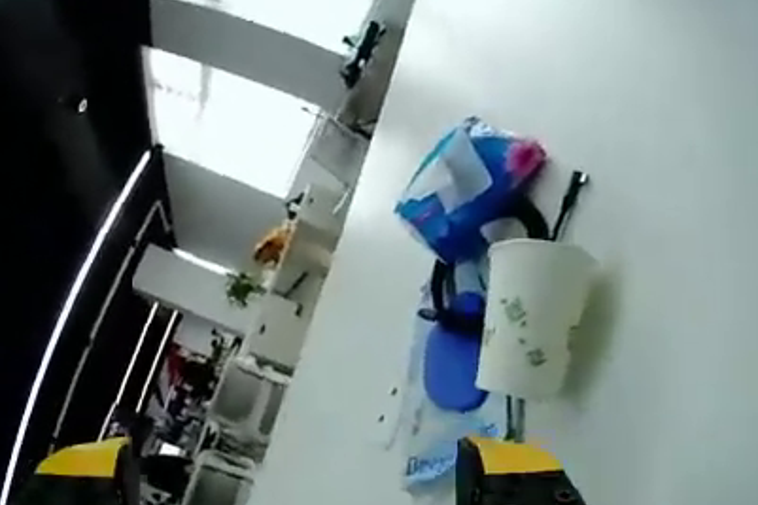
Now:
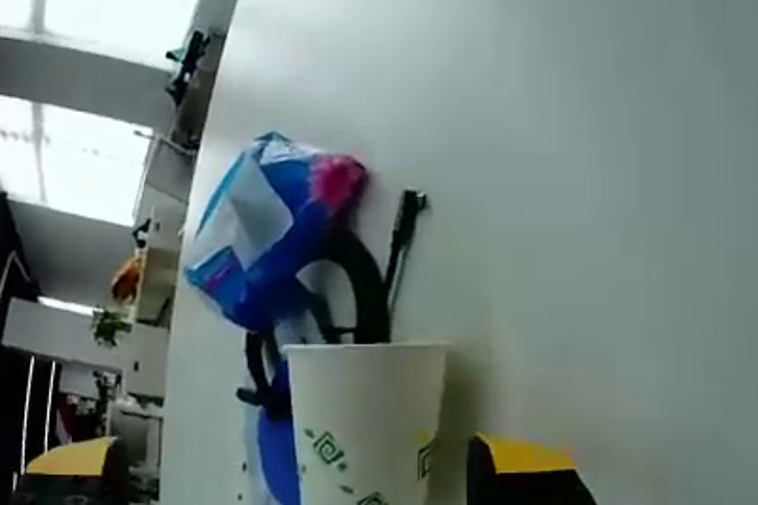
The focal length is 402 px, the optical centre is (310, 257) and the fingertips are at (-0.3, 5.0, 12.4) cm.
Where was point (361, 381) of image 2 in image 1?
[547, 266]
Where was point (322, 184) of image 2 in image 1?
[515, 158]
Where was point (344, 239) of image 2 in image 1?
[523, 202]
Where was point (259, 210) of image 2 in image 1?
[466, 171]
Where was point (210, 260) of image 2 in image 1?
[420, 201]
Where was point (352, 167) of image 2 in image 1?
[537, 150]
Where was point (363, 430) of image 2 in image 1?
[540, 301]
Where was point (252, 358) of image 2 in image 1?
[435, 288]
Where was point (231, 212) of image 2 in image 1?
[444, 168]
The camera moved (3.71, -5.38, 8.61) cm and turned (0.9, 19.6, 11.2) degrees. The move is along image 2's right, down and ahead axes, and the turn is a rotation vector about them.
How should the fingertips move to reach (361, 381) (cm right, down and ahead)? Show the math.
Match in image 1: (547, 266)
Lens distortion: too large to triangulate
Depth ≈ 13.6 cm
Right of the camera = (x - centre x) · depth / focal length = (361 - 310) · 13.6 / 402 = 1.7 cm
Down from the camera = (y - centre y) · depth / focal length = (381 - 257) · 13.6 / 402 = 4.2 cm
Offset = (right, down, depth) - fingertips = (1.7, 4.2, 13.6) - (-0.3, 5.0, 12.4) = (2.0, -0.8, 1.2) cm
Between the fingers? maybe
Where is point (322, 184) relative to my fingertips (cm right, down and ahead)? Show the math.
Match in image 1: (515, 158)
Lens distortion: too large to triangulate
Depth ≈ 25.8 cm
Right of the camera = (x - centre x) · depth / focal length = (322 - 310) · 25.8 / 402 = 0.8 cm
Down from the camera = (y - centre y) · depth / focal length = (184 - 257) · 25.8 / 402 = -4.7 cm
Offset = (right, down, depth) - fingertips = (0.8, -4.7, 25.8) - (-0.3, 5.0, 12.4) = (1.1, -9.7, 13.4) cm
Between the fingers? no
